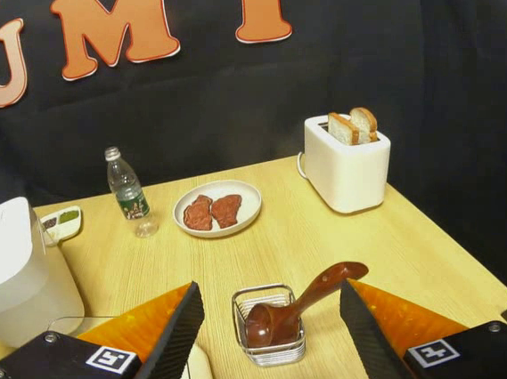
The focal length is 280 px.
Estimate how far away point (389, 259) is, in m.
0.410
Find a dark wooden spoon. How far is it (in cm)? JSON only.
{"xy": [273, 320], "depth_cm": 25.2}
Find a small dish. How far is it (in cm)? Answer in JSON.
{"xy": [229, 187], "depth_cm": 67.6}
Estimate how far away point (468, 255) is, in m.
0.369
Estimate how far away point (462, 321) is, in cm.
26.0
